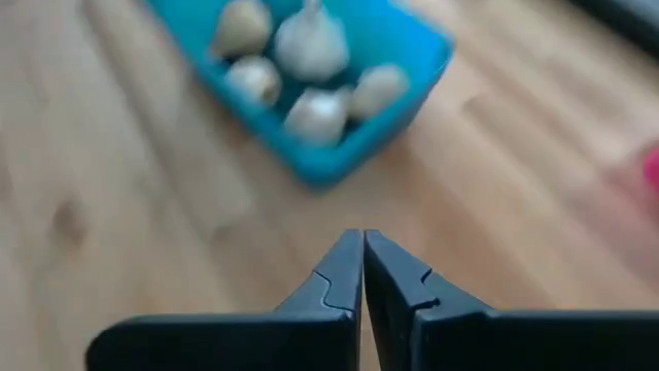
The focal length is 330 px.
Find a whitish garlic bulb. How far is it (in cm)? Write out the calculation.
Position in the image: (312, 55)
Edges: (287, 20), (337, 72)
Apparent span = √((337 − 287)² + (72 − 20)²) = 72 px
True span ≈ 5.1 cm
Distance = focal length × true span ÷ apparent span = 330 × 5.1 ÷ 72 = 23.4 cm
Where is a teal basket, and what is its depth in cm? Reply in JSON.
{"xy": [392, 37], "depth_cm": 22.7}
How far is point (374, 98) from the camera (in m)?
0.223
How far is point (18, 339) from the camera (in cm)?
18.8
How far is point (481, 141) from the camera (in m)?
0.259
